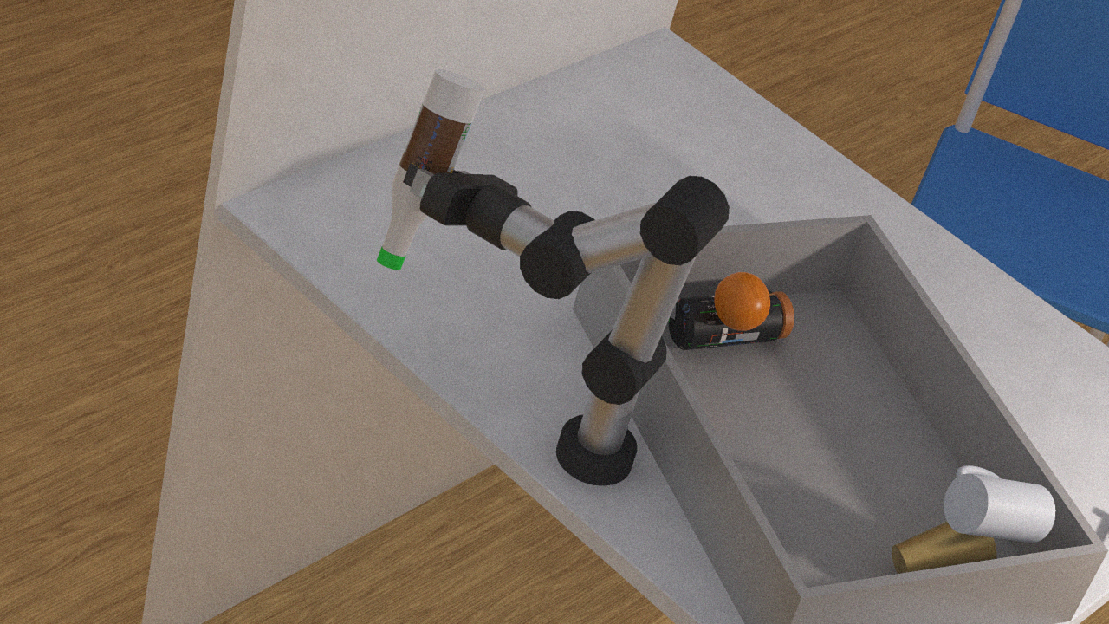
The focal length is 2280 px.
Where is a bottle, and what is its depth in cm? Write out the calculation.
Pixel: (430, 154)
Endpoints: (387, 267), (461, 76)
Span in the image = √((461 − 387)² + (267 − 76)²) = 205 px
Physical span ≈ 23.8 cm
Distance from the camera = focal length × physical span / span in the image = 2280 × 23.8 / 205 = 264.7 cm
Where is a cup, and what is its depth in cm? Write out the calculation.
Pixel: (941, 549)
Endpoints: (892, 552), (991, 537)
Span in the image = √((991 − 892)² + (552 − 537)²) = 100 px
Physical span ≈ 11.4 cm
Distance from the camera = focal length × physical span / span in the image = 2280 × 11.4 / 100 = 259.9 cm
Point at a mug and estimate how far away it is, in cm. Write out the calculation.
Pixel: (998, 506)
Endpoints: (945, 496), (1054, 512)
Span in the image = √((1054 − 945)² + (512 − 496)²) = 110 px
Physical span ≈ 12.7 cm
Distance from the camera = focal length × physical span / span in the image = 2280 × 12.7 / 110 = 263.2 cm
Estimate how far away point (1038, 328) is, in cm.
306.6
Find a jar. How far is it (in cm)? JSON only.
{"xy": [710, 331], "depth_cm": 283.3}
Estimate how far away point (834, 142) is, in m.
4.88
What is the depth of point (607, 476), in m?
2.64
